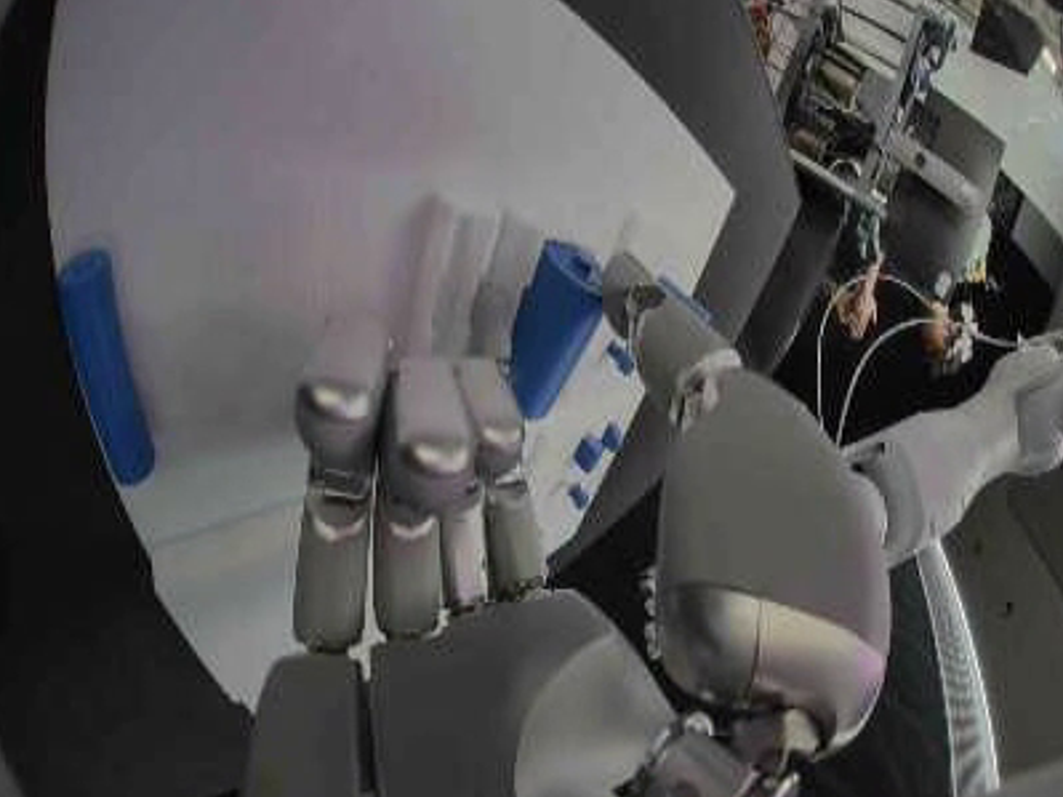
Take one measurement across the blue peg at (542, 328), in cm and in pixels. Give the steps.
Physical size ≈ 3.2 cm
Edge pixels: (517, 318), (586, 345)
Size in the image = √((586 − 517)² + (345 − 318)²) = 74 px
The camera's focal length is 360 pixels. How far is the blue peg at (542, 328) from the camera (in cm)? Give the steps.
Distance from the camera = focal length × physical size ÷ size in the image = 360 × 3.2 ÷ 74 = 15.6 cm
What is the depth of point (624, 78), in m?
0.14
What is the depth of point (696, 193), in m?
0.23
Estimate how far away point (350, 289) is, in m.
0.10
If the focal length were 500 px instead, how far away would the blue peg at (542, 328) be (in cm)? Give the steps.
Distance from the camera = focal length × physical size ÷ size in the image = 500 × 3.2 ÷ 74 = 21.6 cm
